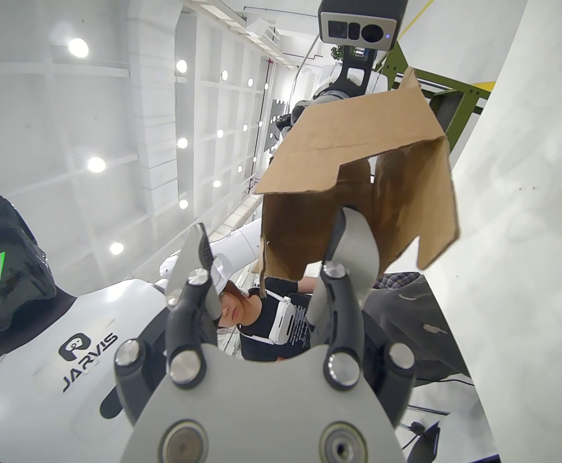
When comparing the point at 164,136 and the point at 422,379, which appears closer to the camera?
the point at 422,379

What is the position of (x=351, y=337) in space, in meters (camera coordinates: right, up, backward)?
(0.025, -0.035, -0.064)

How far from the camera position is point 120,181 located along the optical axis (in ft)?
12.590

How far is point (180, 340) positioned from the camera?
64 millimetres

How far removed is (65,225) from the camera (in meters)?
3.241

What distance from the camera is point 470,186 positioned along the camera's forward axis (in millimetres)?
388

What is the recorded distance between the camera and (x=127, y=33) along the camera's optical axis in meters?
3.094

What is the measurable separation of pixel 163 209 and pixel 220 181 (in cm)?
194.7

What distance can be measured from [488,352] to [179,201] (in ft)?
17.764

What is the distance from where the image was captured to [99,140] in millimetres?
3355

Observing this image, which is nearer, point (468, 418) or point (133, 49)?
point (468, 418)

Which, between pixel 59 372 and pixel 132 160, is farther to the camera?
pixel 132 160

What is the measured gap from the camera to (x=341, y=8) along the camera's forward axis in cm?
15.4

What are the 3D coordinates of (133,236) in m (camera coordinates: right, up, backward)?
(-2.890, -0.266, -4.342)

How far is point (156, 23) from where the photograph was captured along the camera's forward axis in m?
3.210

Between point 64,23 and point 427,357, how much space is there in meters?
4.818

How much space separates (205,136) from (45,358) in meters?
5.564
